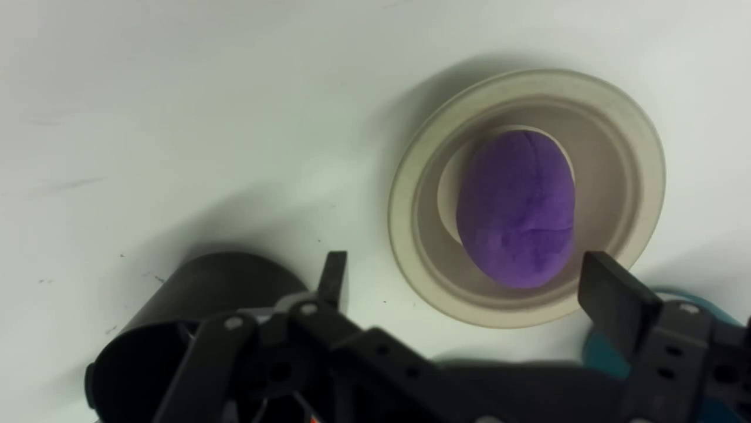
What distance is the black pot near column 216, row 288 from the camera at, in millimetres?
Roughly 235 mm.
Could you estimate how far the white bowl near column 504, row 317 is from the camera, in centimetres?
About 28.0 cm from the camera.
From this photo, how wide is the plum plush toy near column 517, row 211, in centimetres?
Close to 6.2 cm.
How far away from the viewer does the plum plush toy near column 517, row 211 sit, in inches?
It's roughly 8.5 in from the lens.
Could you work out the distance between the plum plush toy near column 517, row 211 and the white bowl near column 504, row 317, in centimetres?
Close to 9.4 cm.
